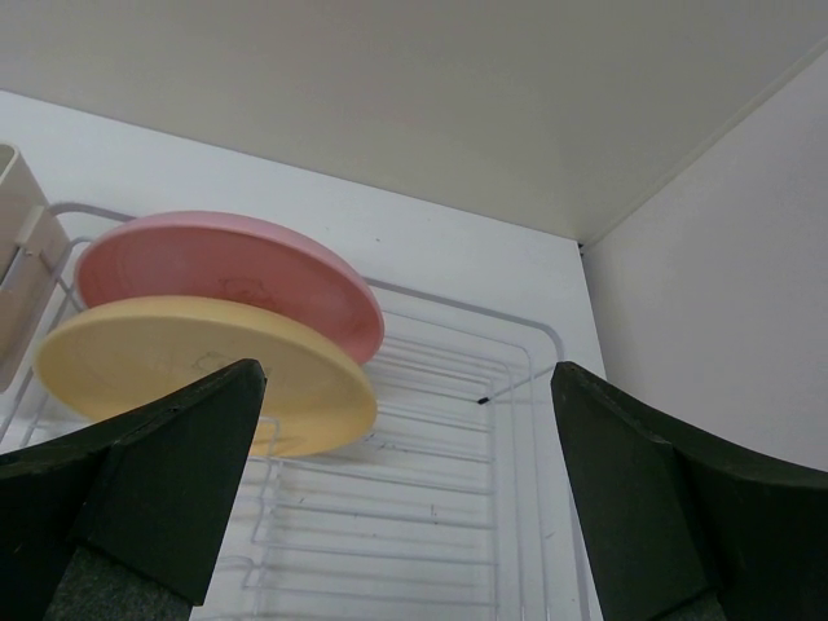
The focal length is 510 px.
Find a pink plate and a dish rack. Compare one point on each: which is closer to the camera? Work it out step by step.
Pink plate: at (230, 258), depth ≈ 30.0 cm
Dish rack: at (437, 518), depth ≈ 44.1 cm
Depths: 30.0 < 44.1
Answer: pink plate
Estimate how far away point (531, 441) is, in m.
0.515
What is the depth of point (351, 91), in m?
0.482
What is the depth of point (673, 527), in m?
0.074
